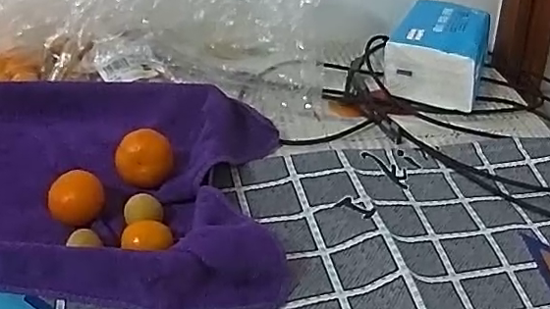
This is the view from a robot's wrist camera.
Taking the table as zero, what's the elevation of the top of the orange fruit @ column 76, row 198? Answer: 0.034 metres
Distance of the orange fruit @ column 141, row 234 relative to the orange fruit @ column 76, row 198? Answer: 0.059 metres
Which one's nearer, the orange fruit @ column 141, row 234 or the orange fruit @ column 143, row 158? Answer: the orange fruit @ column 141, row 234
